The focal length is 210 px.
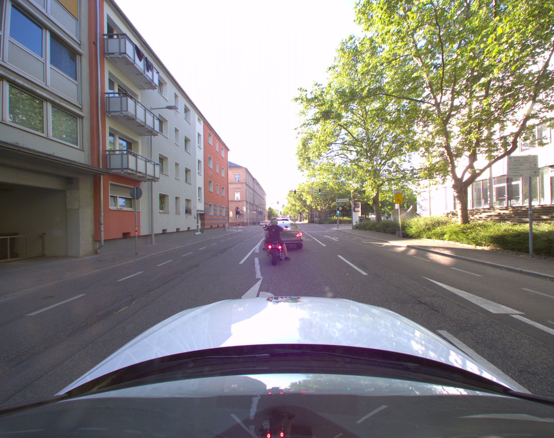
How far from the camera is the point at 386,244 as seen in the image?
12.2 metres

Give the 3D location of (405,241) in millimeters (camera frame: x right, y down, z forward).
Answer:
(7602, 1410, 12689)

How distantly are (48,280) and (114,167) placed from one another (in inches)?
239

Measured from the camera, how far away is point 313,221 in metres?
71.3

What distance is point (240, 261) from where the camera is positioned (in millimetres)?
7618

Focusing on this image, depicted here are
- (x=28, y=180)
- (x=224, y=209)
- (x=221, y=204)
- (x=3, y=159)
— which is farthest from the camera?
(x=224, y=209)

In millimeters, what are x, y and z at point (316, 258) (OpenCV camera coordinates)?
(1347, 1538, 7861)

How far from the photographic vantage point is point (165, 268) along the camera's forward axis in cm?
700

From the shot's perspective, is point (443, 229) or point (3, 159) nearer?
point (3, 159)

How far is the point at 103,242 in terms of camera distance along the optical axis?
9733 mm

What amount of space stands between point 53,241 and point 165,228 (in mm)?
6126

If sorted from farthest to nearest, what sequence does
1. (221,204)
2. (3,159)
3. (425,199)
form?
(425,199) > (221,204) > (3,159)

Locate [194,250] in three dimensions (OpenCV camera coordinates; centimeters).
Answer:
(-466, 173, 1119)

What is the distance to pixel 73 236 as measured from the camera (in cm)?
888

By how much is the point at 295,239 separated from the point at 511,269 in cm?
715

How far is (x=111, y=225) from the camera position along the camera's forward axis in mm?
10227

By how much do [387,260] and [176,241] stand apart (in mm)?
13712

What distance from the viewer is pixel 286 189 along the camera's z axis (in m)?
75.5

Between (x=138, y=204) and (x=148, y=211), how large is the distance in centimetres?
87

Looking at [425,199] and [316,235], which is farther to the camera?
[425,199]

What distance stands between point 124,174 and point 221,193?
17.8 metres

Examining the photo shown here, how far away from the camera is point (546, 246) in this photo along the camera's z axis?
6.97 m

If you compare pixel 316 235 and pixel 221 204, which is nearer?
pixel 316 235
